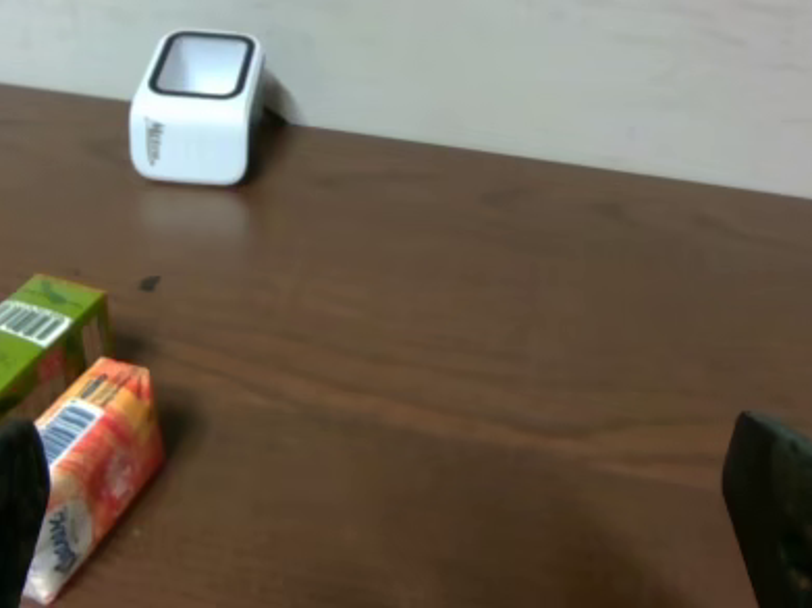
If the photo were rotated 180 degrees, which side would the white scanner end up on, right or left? right
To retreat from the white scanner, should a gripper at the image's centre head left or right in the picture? right
